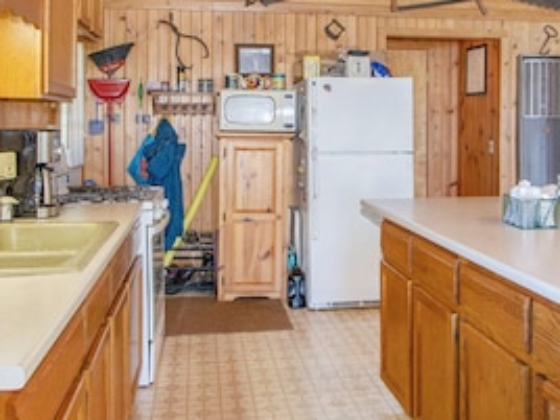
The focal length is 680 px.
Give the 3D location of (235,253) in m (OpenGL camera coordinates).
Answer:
(-0.32, -0.30, -4.92)

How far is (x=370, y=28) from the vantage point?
527 centimetres

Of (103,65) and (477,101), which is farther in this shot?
(477,101)

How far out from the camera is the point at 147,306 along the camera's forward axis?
3269mm

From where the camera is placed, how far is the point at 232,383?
134 inches

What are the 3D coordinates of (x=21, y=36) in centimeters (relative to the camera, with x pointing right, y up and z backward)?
(-92, 62, -240)

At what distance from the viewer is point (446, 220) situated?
2577mm

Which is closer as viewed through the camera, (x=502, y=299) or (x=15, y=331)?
(x=15, y=331)

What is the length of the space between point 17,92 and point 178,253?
265 centimetres

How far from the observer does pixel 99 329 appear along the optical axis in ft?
6.48

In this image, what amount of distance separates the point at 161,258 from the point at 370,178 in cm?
163

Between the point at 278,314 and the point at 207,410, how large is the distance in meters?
1.54

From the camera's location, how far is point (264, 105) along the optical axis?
4871 mm

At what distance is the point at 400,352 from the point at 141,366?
122 cm

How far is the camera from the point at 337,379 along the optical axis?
343 centimetres

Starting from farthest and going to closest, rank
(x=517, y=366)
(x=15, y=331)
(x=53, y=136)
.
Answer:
(x=53, y=136)
(x=517, y=366)
(x=15, y=331)

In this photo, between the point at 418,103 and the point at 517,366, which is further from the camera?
the point at 418,103

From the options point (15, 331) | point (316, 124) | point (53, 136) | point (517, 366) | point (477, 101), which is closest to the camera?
point (15, 331)

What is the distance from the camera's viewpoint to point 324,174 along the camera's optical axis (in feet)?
15.4

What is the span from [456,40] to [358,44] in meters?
1.23

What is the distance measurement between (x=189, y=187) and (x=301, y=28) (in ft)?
4.98

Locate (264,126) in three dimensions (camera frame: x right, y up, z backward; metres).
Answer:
(-0.11, 0.61, -4.86)

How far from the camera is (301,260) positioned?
497 cm
